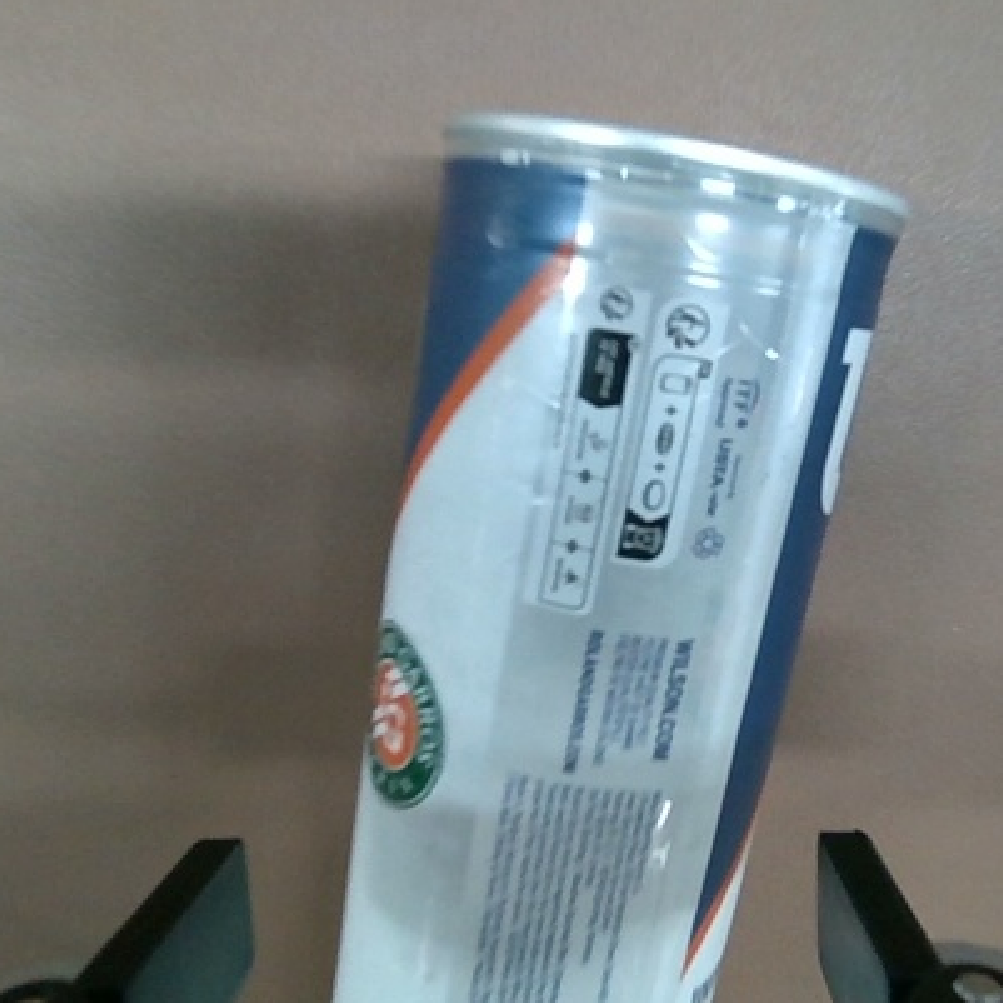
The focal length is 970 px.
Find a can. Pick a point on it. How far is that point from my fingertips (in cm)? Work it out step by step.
Where the fingertips would meet: pixel (535, 851), depth ≈ 16.4 cm
Can: pixel (651, 313), depth ≈ 13.0 cm
Forward = object depth - fingertip depth = 13.0 - 16.4 = -3.4 cm
Right of the fingertips ≈ 1.8 cm
Down from the fingertips ≈ -8.5 cm
Straight-line distance = √(forward² + right² + down²) = √((-3.4)² + 1.8² + (-8.5)²) = 9.3 cm
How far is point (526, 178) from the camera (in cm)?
12.8
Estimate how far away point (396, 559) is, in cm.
15.0
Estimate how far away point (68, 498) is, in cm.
21.3
